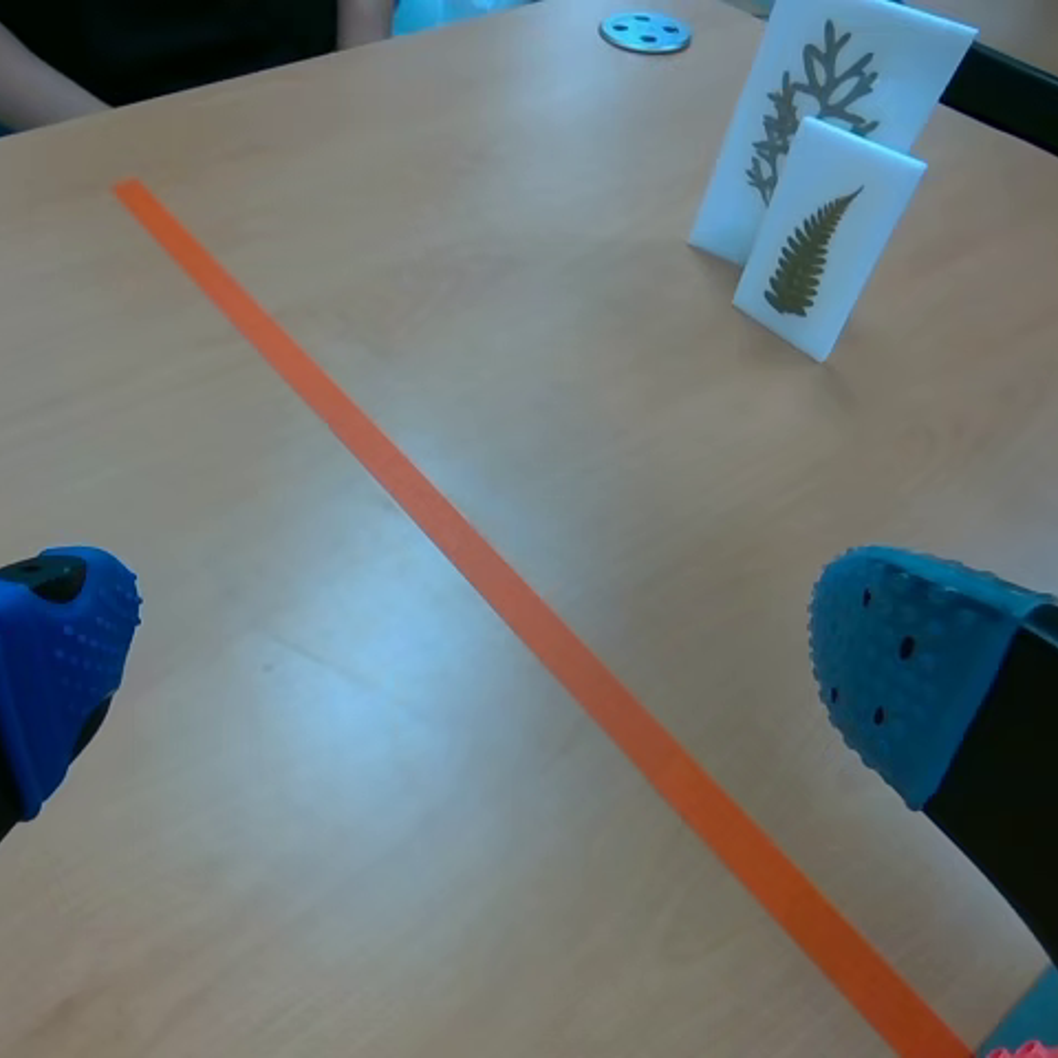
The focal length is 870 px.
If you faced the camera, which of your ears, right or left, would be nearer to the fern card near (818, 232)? left
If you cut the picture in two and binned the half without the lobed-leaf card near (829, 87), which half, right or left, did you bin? left
